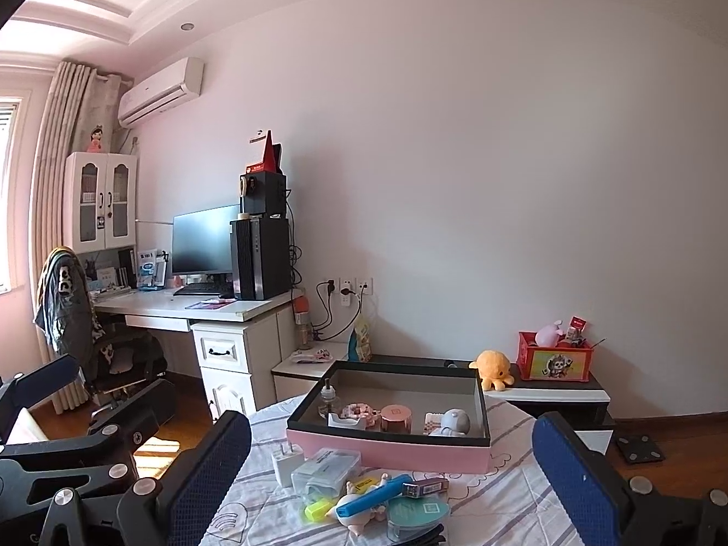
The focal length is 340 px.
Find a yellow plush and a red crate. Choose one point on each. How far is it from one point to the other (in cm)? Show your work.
Yellow plush: at (494, 368), depth ≈ 132.1 cm
Red crate: at (536, 363), depth ≈ 136.0 cm
Offset across the image ≈ 21.3 cm
Depth offset = 136.0 - 132.1 = 3.9 cm
Straight-line distance = √(offset across the image² + depth offset²) = √(21.3² + 3.9²) = 21.7 cm
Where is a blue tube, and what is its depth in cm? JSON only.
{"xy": [390, 489], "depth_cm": 33.2}
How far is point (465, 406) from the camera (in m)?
0.59
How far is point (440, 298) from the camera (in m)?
1.60
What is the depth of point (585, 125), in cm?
125.1
